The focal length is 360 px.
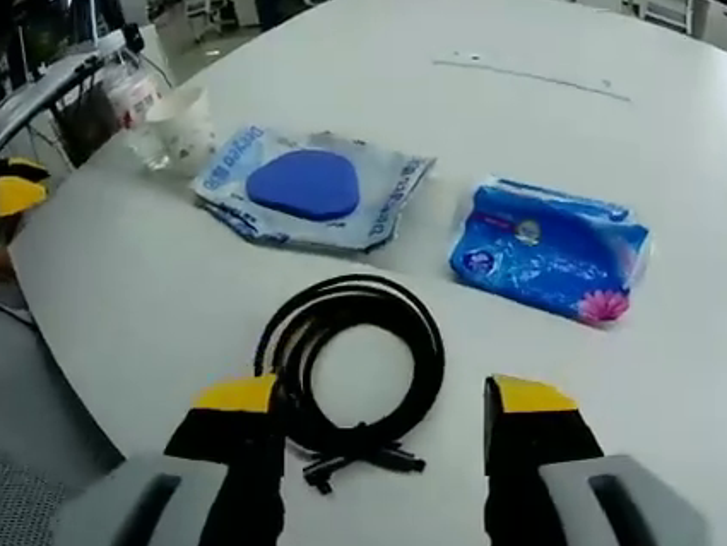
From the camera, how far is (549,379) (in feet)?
0.609

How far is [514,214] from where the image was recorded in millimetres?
228

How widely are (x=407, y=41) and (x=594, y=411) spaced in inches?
22.87

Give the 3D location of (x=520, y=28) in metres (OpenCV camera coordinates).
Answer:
(0.299, -0.449, 0.517)

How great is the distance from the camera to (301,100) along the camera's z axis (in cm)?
42.0

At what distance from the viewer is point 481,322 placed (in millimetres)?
215

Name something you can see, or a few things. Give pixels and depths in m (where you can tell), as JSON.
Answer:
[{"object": "black cable", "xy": [351, 350]}, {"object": "pouch", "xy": [307, 190], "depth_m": 0.292}, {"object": "wipes pack", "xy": [549, 247], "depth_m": 0.218}]

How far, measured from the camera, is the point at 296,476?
176 mm

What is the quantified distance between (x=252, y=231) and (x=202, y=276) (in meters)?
0.055

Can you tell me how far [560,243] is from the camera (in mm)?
215

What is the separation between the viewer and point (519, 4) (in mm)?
634

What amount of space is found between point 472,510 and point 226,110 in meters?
0.514

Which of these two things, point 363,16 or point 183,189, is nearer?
point 183,189

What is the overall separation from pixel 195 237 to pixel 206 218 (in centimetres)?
2.3

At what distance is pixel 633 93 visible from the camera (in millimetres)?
349

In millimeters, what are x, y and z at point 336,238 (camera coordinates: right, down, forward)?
(-20, -25, 260)

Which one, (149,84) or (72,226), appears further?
(72,226)
